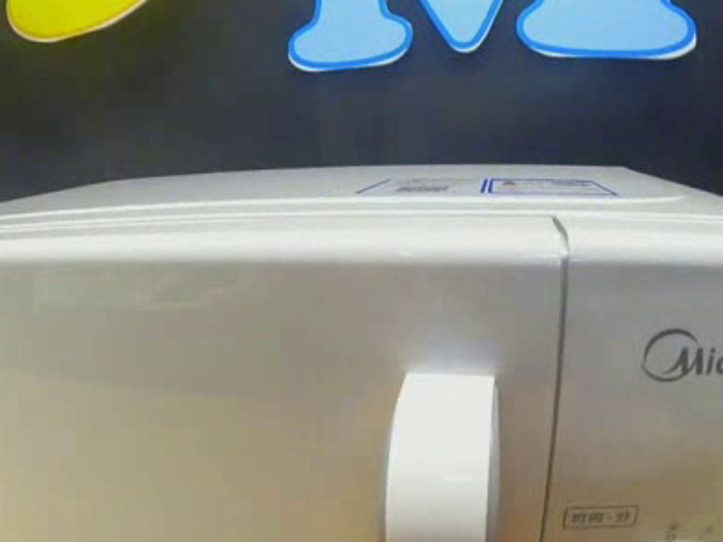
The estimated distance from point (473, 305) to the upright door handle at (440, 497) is 4 centimeters.
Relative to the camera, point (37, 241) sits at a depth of 14 centimeters.
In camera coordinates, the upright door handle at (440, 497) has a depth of 10 centimeters.
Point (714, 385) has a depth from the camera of 11 centimeters.
